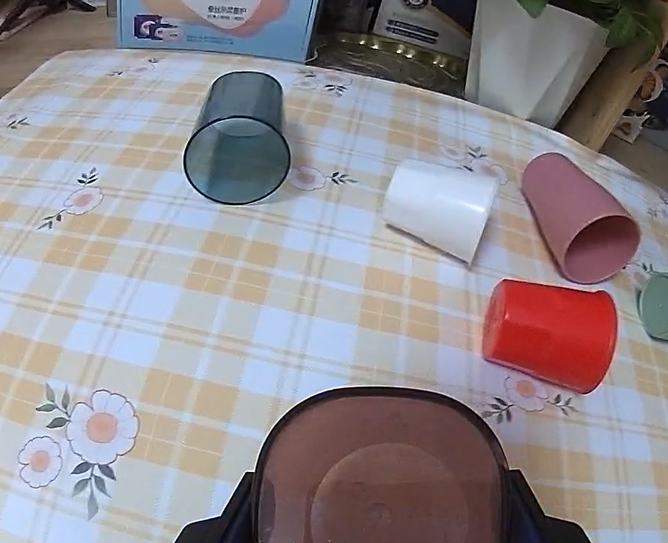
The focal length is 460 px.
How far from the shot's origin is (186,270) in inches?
10.48

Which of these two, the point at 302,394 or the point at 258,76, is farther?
the point at 258,76

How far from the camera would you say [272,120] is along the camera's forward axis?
276 millimetres

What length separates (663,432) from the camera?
246mm

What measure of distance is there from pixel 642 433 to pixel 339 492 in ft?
0.854

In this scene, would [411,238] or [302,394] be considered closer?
[302,394]

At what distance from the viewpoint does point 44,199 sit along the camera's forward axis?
0.290 m

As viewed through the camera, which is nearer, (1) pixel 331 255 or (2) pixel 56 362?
(2) pixel 56 362

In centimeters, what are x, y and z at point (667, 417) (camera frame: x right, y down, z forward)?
(24.1, 9.5, 25.6)

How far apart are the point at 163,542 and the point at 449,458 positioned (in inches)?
5.65

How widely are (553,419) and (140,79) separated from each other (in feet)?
1.565

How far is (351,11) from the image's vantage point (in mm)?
615

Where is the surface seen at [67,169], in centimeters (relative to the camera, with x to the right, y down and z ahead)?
(-21.0, -9.0, 31.5)

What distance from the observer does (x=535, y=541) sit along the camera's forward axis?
0.074 meters

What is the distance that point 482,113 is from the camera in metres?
0.472

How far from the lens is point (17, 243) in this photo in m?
0.261

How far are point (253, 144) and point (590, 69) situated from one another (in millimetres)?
392

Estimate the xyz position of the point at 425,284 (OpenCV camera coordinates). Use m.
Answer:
(0.058, 0.008, 0.291)

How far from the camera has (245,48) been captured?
541 mm

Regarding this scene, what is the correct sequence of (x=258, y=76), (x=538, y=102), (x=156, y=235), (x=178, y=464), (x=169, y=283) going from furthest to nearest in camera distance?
(x=538, y=102) → (x=258, y=76) → (x=156, y=235) → (x=169, y=283) → (x=178, y=464)

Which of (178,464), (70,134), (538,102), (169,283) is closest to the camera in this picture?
(178,464)

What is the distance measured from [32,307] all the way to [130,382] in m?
0.088

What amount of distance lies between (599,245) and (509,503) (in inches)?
12.24
